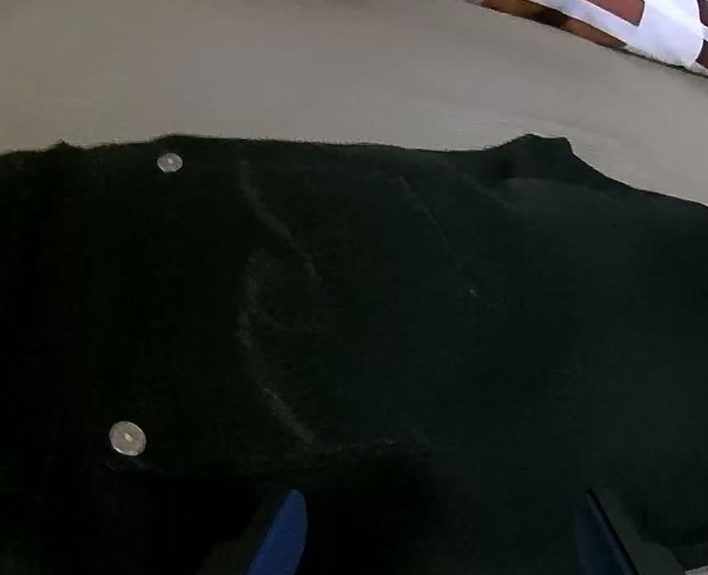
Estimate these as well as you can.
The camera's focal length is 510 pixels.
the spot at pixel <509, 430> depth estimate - 0.17m
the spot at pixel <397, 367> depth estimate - 0.18m
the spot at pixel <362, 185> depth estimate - 0.21m
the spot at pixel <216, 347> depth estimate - 0.16m
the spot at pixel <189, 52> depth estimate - 0.32m
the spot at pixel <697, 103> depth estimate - 0.43m
